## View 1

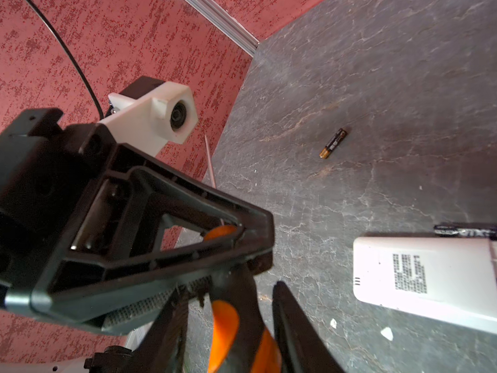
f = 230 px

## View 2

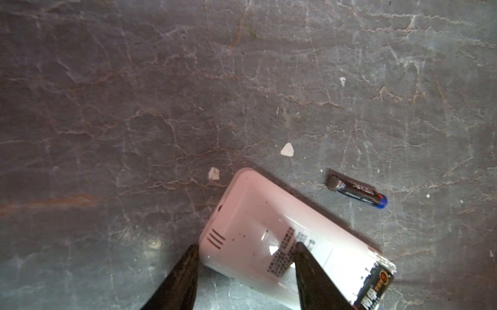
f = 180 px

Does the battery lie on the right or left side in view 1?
Right
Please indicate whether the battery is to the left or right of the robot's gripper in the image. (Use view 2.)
Right
